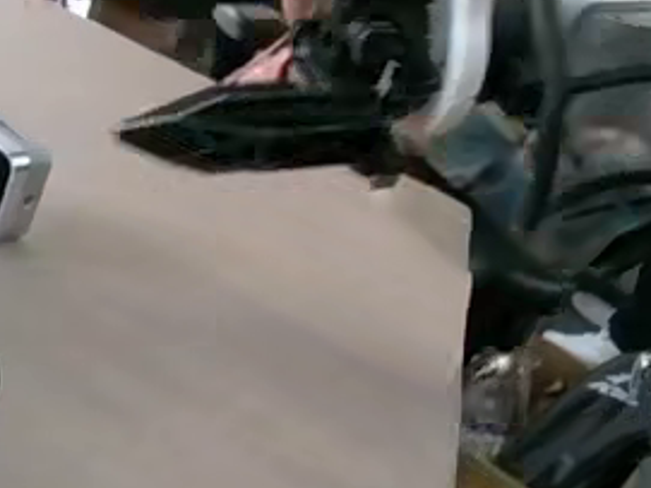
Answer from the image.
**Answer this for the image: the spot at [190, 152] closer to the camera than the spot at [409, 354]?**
yes

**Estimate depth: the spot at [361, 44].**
11.6 inches from the camera.

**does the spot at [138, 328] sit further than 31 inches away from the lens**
no

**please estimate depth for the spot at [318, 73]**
Estimated at 12.0 inches.

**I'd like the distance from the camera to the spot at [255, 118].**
About 12.1 inches.

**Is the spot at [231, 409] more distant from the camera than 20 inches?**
no

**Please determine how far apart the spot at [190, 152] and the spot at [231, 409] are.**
Approximately 3.5 inches.

